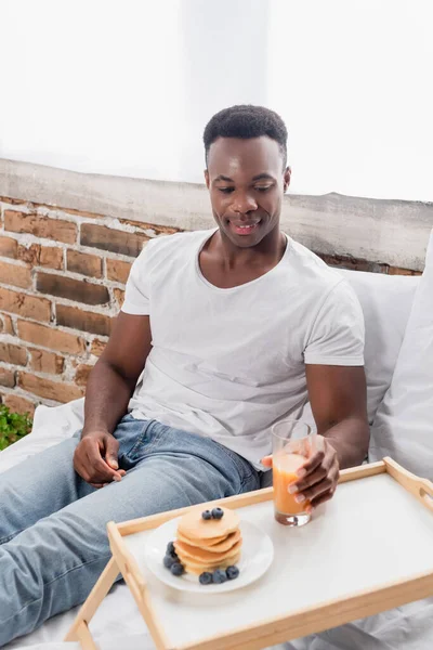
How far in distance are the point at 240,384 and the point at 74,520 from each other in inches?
18.3

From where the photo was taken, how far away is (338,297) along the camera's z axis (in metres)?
1.53

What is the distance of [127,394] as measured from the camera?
1768mm

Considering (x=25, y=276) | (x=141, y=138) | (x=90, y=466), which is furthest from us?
(x=25, y=276)

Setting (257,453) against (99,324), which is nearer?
(257,453)

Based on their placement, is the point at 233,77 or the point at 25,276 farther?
the point at 25,276

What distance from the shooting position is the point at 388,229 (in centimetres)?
178

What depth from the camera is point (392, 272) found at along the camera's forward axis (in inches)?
71.4

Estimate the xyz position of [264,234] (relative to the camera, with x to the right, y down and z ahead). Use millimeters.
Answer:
(99, -186, 1605)

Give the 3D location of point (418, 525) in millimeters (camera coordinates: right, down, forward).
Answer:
(296, 294, 1143)

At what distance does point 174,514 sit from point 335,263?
0.95m

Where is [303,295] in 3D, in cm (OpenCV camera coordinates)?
(17, -6, 154)

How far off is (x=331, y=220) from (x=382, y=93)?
311 millimetres

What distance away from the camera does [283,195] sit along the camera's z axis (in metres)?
1.73

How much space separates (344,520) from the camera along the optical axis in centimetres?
115

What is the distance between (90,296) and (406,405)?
45.5 inches

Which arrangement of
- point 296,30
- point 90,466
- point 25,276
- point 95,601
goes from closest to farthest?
point 95,601, point 90,466, point 296,30, point 25,276

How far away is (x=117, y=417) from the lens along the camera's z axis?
1.71 m

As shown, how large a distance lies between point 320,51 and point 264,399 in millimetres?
800

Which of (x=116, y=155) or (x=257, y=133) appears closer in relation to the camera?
(x=257, y=133)

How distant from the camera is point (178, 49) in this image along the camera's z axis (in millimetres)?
1988

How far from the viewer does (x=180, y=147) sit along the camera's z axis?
2062 millimetres

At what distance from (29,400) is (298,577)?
5.87 feet
